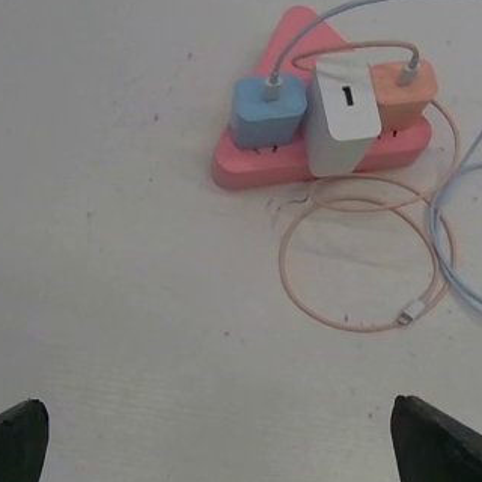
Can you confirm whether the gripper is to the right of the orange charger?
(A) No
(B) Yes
A
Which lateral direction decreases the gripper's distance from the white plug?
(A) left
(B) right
B
